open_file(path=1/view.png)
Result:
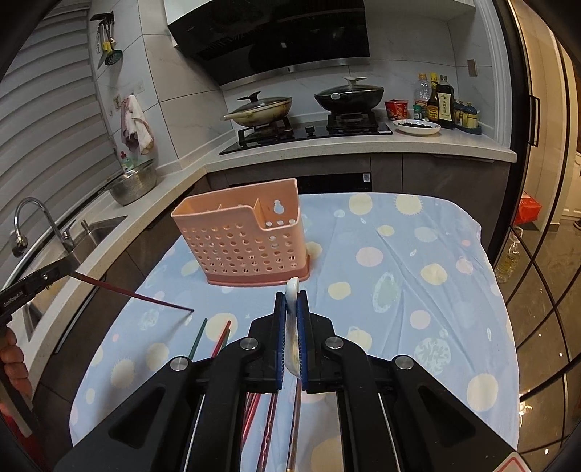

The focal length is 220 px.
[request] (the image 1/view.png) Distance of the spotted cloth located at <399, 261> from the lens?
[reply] 337mm
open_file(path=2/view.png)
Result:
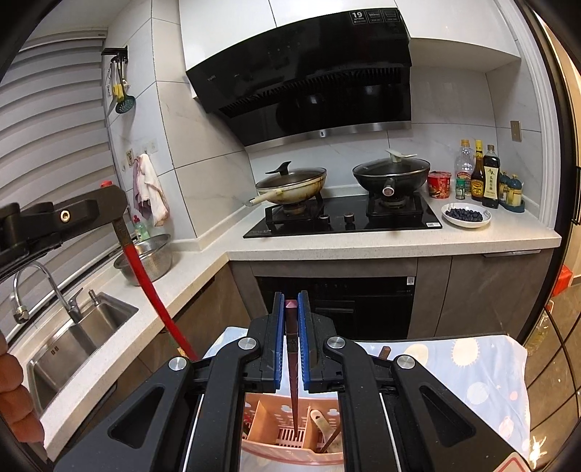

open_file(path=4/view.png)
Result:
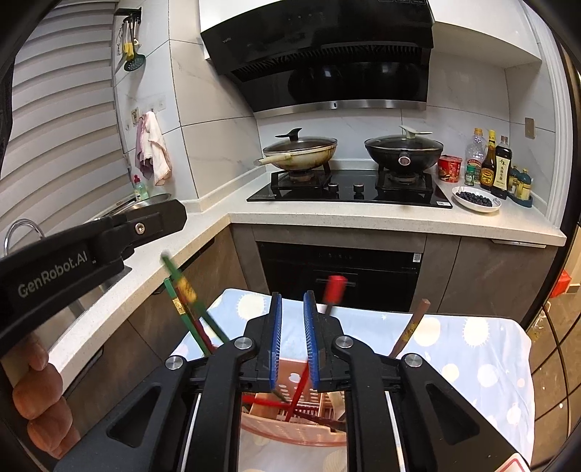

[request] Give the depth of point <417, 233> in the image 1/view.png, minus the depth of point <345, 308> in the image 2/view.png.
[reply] -424mm
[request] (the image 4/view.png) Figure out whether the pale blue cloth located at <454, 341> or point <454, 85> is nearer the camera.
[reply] the pale blue cloth located at <454, 341>
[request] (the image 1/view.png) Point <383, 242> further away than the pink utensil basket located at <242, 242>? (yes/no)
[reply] yes
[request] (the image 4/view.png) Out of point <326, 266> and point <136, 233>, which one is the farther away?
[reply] point <326, 266>
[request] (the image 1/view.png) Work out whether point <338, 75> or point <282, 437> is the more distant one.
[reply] point <338, 75>
